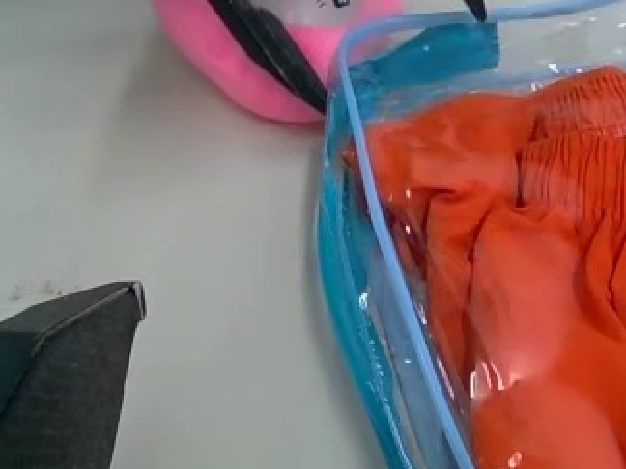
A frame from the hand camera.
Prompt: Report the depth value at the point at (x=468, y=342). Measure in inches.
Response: approx. 8.6in

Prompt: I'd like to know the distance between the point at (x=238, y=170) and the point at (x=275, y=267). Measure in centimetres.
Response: approx. 5.1cm

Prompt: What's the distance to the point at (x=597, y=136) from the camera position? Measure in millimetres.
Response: approx. 259mm

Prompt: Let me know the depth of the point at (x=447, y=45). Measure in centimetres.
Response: approx. 31.4cm

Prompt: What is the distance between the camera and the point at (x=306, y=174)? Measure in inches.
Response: approx. 11.8in

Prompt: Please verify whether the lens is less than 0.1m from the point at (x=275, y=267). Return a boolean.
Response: false

